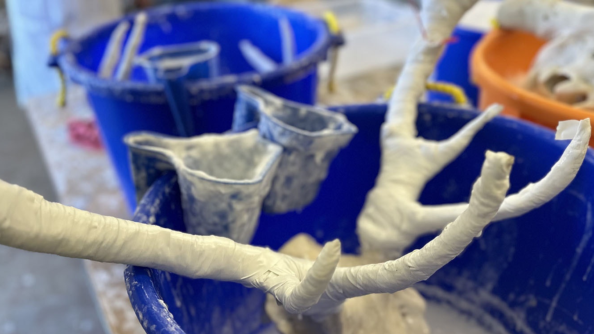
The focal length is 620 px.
the antler tine at (431,250) z distance from camera (centimeters) = 43.9
the surface at (567,276) distance from the antler tine at (431,250) (centimeters) = 27.4
the surface at (567,276) distance from viewpoint (centimeters) = 64.2
depth at the surface at (211,148) (centimeters) = 61.4
